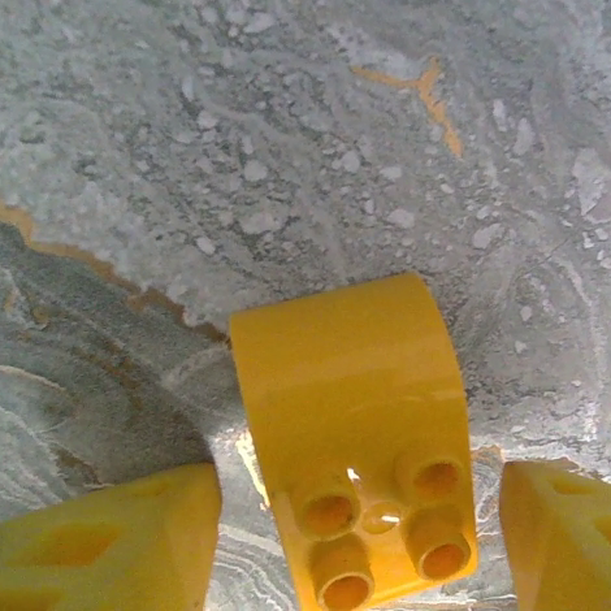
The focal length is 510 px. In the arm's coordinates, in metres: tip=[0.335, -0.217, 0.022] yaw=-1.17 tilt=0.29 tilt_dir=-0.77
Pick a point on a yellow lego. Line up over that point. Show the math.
Yellow lego: at (350, 430)
Where the gripper would land: (356, 491)
Error right in the image ≈ -0.005 m
Error up in the image ≈ 0.023 m
Image right, in the arm's axes = (cos(yaw), sin(yaw)) = (cos(-1.17), sin(-1.17)) = (0.390, -0.921)
Image up, in the arm's axes = (-sin(yaw), cos(yaw)) = (0.921, 0.390)
Move = error right × image right + error up × image up = -0.005 × (0.390, -0.921) + 0.023 × (0.921, 0.390) = (0.019, 0.014) m
New position = tip + move = (0.335, -0.217) + (0.019, 0.014) = (0.354, -0.203) m
Length of the move = √(0.019² + 0.014²) = 0.024 m
Lined up before moving (within 0.02 m)? 0.024 ≥ 0.02, so no
